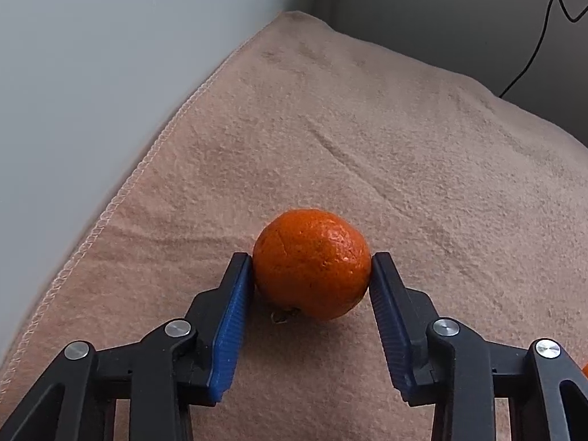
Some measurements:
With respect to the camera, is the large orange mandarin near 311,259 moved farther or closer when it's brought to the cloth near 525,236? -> farther
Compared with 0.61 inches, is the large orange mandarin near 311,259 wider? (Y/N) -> Y
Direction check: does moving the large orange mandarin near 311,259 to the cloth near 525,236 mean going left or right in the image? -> right
